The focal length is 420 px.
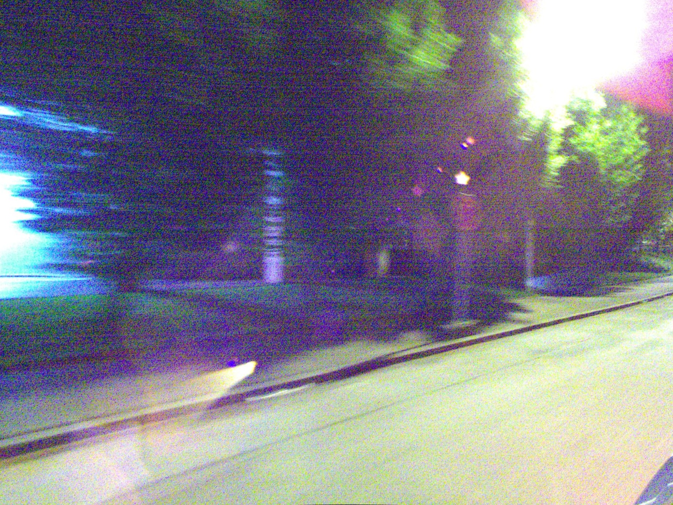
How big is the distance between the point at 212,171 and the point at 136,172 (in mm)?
1113

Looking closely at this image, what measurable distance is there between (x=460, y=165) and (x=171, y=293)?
804 cm

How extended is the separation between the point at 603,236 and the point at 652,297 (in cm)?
501

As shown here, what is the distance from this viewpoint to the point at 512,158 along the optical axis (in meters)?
11.0

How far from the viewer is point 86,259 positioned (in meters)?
6.60

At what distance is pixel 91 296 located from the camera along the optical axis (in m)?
9.67

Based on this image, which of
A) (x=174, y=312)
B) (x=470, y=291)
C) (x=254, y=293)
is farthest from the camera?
(x=470, y=291)

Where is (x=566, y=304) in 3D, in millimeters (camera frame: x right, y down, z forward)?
(6388, 1401, 11409)

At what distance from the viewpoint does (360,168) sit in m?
7.79

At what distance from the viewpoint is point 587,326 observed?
885cm

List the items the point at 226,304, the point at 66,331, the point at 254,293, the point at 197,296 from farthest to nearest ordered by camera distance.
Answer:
the point at 254,293 → the point at 197,296 → the point at 226,304 → the point at 66,331

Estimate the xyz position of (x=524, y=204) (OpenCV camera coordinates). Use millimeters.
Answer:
(5301, -1297, 11605)

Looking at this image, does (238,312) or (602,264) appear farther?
(602,264)

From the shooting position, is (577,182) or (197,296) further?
(577,182)

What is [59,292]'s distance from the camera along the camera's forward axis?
1033cm

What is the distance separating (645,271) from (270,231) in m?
26.0

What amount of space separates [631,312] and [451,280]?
5794 millimetres

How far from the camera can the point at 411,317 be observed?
924 cm

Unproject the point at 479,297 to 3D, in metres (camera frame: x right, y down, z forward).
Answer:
(4.25, 1.29, 12.30)

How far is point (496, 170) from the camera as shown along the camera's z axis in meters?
11.0

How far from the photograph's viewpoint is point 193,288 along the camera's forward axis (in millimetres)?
11540

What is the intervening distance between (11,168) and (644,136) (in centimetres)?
2360
